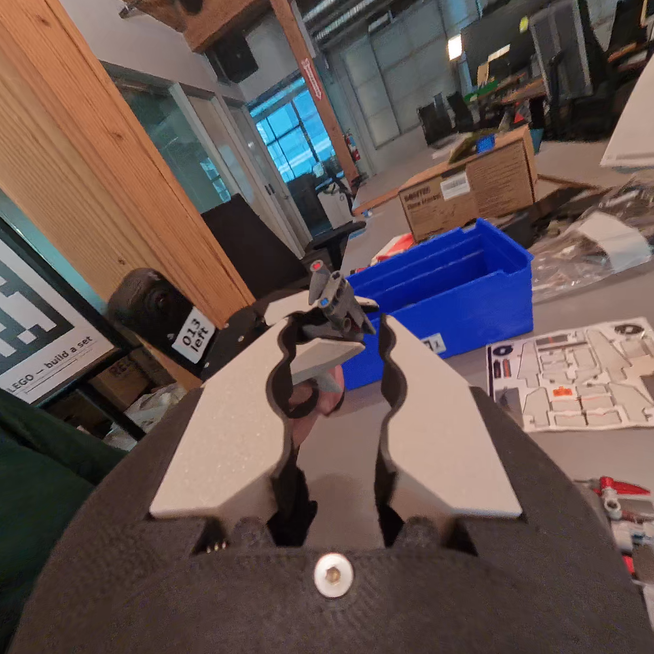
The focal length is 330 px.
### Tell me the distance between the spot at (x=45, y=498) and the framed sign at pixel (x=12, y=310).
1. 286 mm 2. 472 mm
2

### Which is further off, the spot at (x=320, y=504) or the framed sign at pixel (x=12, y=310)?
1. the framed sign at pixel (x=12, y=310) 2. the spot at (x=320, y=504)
1

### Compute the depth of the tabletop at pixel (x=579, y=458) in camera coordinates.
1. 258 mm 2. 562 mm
1

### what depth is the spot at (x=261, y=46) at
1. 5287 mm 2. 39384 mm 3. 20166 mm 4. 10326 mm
1

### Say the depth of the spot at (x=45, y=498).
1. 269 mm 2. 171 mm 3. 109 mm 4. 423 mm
1

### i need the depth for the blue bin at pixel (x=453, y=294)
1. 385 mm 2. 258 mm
1

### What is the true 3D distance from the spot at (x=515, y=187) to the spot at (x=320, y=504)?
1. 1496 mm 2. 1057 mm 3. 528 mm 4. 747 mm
4

